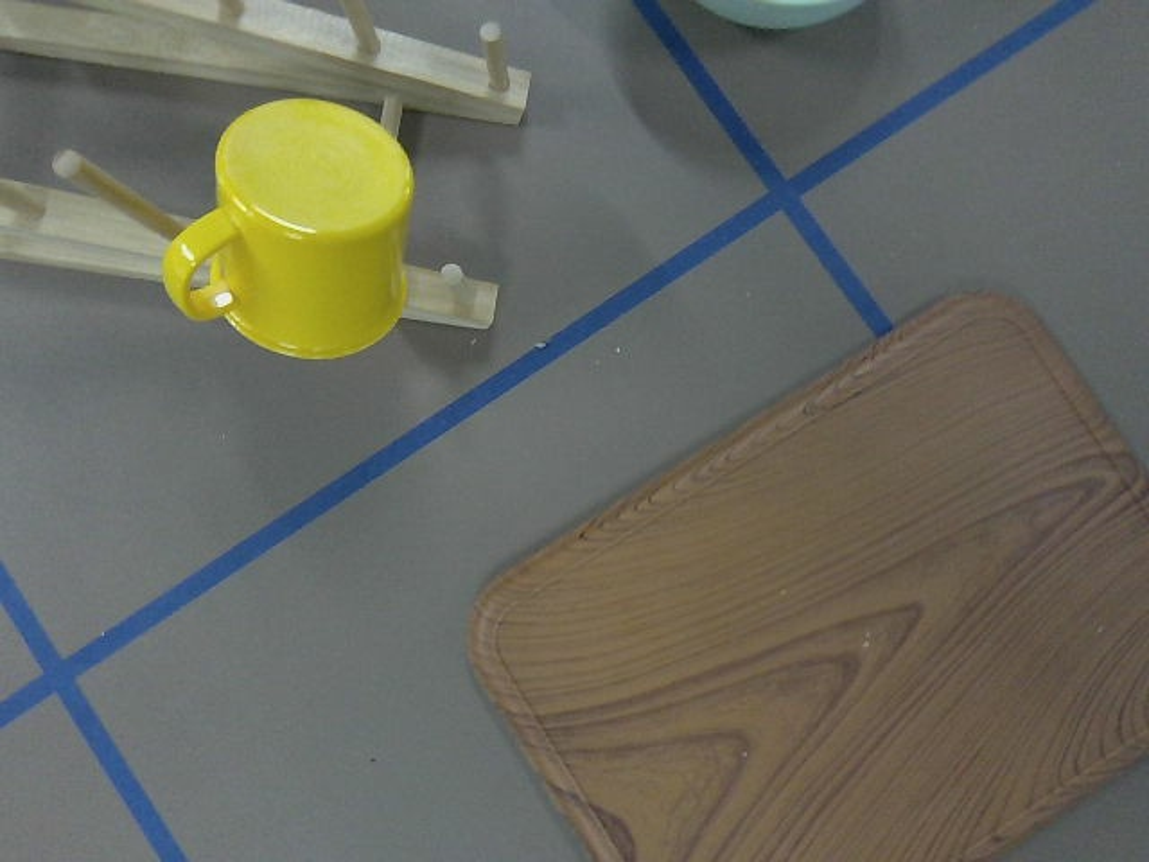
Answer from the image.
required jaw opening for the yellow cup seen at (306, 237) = 2.6 inches.
